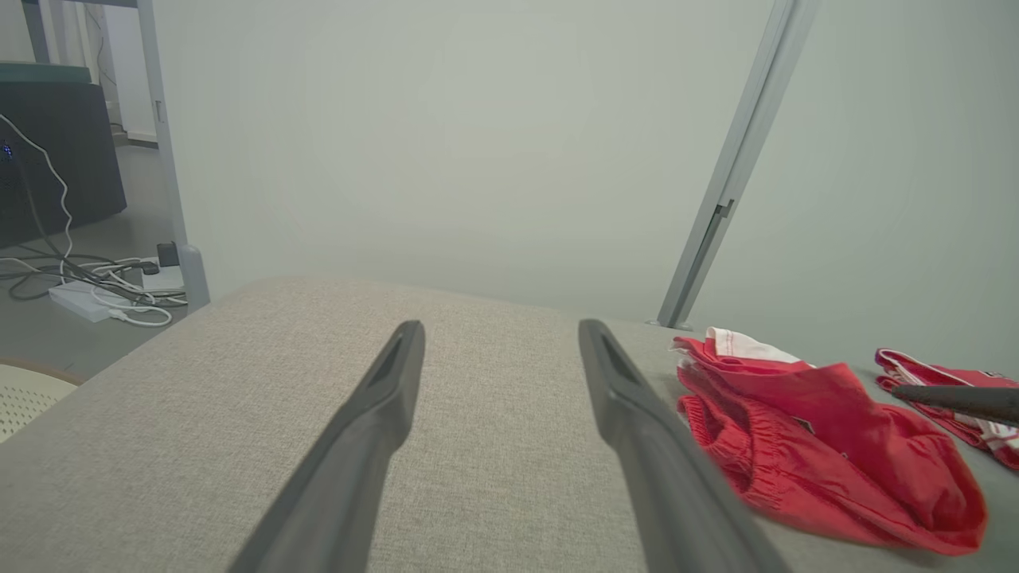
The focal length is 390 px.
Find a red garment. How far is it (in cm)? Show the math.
Pixel: (837, 462)
Endpoints: (812, 531), (842, 364)
Size in the image = √((842 - 812)² + (531 - 364)²) = 170 px
Real size ≈ 10.8 cm
Depth = focal length × real size / size in the image = 390 × 10.8 / 170 = 24.8 cm
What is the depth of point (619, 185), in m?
0.696
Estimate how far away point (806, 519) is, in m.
0.235
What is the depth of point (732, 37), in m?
0.594
